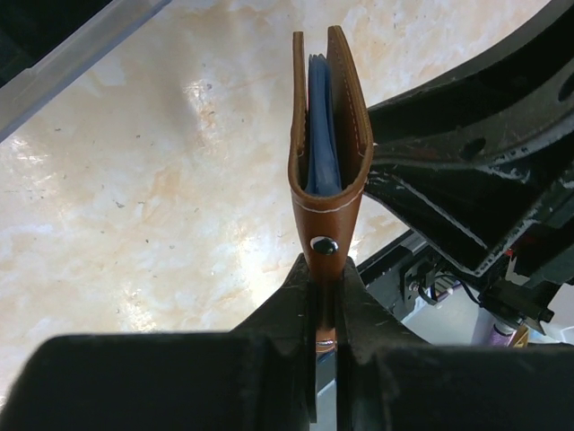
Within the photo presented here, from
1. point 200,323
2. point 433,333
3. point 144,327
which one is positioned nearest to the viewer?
point 144,327

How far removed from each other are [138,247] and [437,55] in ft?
0.93

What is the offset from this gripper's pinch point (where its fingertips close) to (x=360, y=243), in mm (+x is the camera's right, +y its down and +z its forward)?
(60, 9, 238)

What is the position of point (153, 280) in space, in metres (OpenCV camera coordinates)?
(-0.087, 0.043, 0.264)

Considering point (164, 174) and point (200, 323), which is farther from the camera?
point (200, 323)

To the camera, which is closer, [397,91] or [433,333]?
[397,91]

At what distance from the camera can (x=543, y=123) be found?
8.6cm

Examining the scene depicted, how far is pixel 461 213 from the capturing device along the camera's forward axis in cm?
13.9

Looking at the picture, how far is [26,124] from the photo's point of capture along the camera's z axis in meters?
0.19

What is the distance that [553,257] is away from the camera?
0.12 metres

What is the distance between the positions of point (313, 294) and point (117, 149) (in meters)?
0.16

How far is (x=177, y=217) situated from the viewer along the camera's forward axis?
252 millimetres

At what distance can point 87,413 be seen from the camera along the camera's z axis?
0.03m

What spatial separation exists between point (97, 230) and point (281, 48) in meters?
0.15

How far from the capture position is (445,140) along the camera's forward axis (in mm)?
123

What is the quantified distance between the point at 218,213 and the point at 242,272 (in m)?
0.06

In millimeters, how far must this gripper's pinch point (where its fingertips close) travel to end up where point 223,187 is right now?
132

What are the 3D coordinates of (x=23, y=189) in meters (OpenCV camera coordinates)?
(-0.125, -0.013, 0.197)

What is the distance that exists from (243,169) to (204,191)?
0.099 feet

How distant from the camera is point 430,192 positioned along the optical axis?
5.69 inches

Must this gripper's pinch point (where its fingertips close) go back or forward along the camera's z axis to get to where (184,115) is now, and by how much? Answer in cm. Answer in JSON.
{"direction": "forward", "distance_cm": 7.7}

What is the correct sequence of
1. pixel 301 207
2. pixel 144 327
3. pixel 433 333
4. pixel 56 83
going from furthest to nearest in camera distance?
pixel 433 333 → pixel 144 327 → pixel 56 83 → pixel 301 207

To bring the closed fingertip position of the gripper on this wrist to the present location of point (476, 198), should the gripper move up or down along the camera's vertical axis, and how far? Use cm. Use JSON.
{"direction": "up", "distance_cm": 2.5}

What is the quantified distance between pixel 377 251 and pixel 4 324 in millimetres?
312

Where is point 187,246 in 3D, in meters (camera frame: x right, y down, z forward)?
(-0.066, 0.021, 0.267)

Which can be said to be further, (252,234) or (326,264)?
(252,234)

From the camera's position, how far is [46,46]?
15.3 cm
